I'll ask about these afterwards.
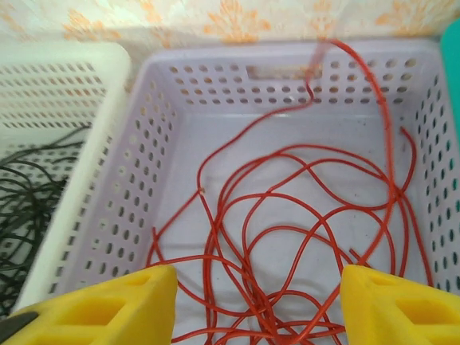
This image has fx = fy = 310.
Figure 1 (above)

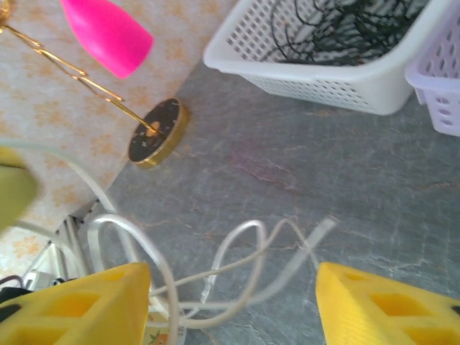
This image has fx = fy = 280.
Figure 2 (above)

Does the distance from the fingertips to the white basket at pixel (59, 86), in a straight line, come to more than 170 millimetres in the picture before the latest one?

yes

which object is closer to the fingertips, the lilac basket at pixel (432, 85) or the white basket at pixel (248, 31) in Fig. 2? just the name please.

lilac basket

